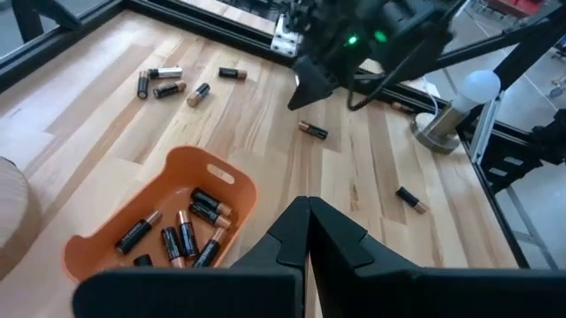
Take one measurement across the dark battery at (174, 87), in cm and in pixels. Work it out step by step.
Physical size ~ 4.9 cm
Edge pixels: (153, 94), (186, 84)
Apparent size = sqrt((186 - 153)**2 + (94 - 84)**2) = 34 px
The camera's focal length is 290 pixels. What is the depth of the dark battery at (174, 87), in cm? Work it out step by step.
Distance = focal length * physical size / apparent size = 290 * 4.9 / 34 = 41.8 cm
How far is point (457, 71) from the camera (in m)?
3.426
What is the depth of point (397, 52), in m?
0.291
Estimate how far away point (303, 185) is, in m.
0.389
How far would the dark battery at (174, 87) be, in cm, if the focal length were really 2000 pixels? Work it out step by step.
Distance = focal length * physical size / apparent size = 2000 * 4.9 / 34 = 288.2 cm
